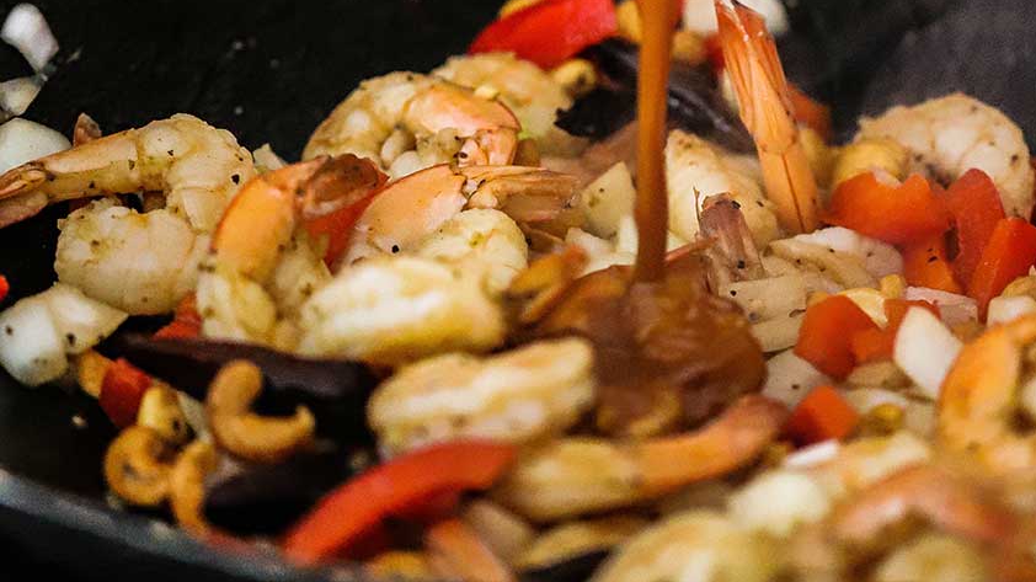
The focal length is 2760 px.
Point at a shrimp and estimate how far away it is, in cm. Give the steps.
Location: (636, 465)
Edges: (501, 498), (780, 421)
Size in pixels = √((780 - 501)² + (498 - 421)²) = 289 px
True size ≈ 5.9 cm
Depth = focal length · true size / size in pixels = 2760 · 5.9 / 289 = 56.3 cm
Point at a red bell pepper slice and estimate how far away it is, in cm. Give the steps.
Location: (395, 497)
Edges: (283, 549), (516, 447)
Size in pixels = √((516 - 283)² + (549 - 447)²) = 254 px
True size ≈ 5.1 cm
Depth = focal length · true size / size in pixels = 2760 · 5.1 / 254 = 55.4 cm
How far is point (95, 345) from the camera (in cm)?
66.0
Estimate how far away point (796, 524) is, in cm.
54.1
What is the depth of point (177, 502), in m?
0.588
